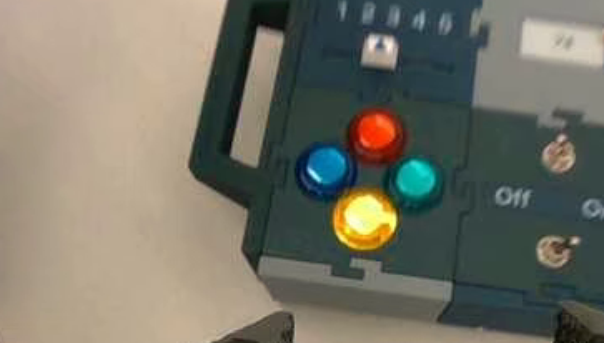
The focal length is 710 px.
* **the surface at (x=193, y=40) or the glossy amber-yellow button at (x=363, y=217) farther away:** The surface at (x=193, y=40).
* **lens-to-blue button at (x=321, y=169) distance:** 36.6 cm.
* **the surface at (x=89, y=59) depth estimate:** 50.9 cm.
* **camera proximity the surface at (x=282, y=197) vs the surface at (x=123, y=192):** The surface at (x=282, y=197).
* **viewer distance to the surface at (x=599, y=297):** 34.0 cm.
* **real distance the blue button at (x=321, y=169) to the glossy amber-yellow button at (x=363, y=217):** 3.3 cm.
* **range to the surface at (x=205, y=145):** 38.6 cm.
* **distance from camera to the surface at (x=470, y=169):** 37.0 cm.
